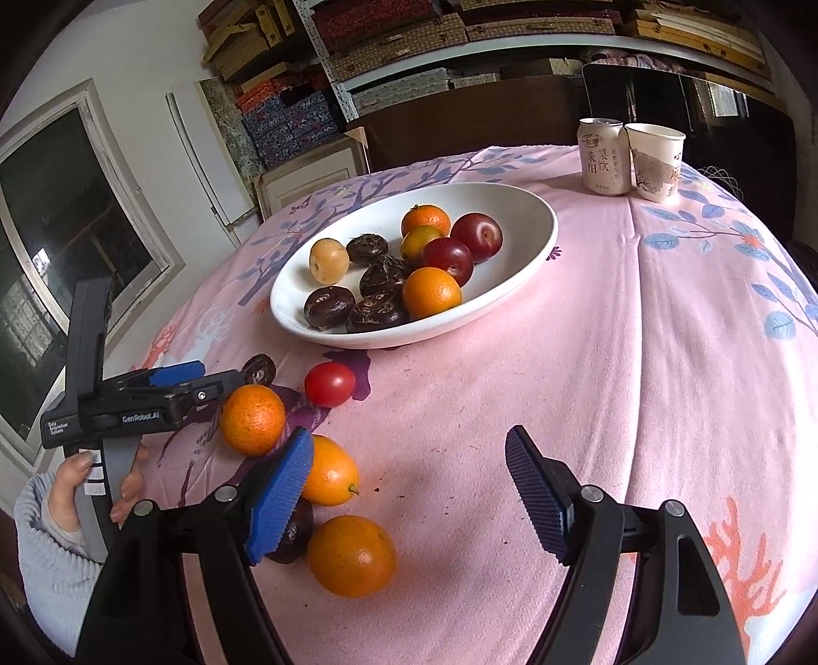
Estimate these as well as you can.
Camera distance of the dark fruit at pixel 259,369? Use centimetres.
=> 21.6 cm
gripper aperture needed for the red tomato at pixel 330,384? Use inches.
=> 1.3 in
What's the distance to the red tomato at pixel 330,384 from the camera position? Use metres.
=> 0.184 m
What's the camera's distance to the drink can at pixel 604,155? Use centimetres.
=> 25.1 cm
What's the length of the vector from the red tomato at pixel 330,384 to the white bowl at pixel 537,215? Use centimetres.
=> 21.5 cm
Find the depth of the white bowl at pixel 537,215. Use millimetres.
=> 239 mm
